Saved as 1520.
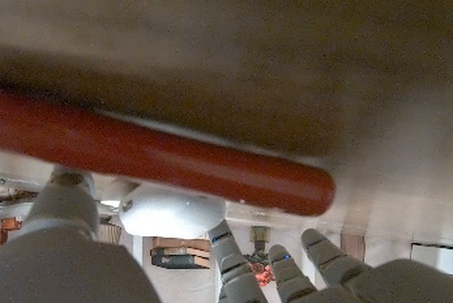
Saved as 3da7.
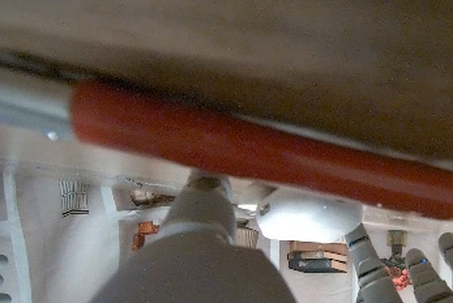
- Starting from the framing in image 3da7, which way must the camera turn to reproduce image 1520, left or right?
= right
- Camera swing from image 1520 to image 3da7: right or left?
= left
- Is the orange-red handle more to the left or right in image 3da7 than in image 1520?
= right
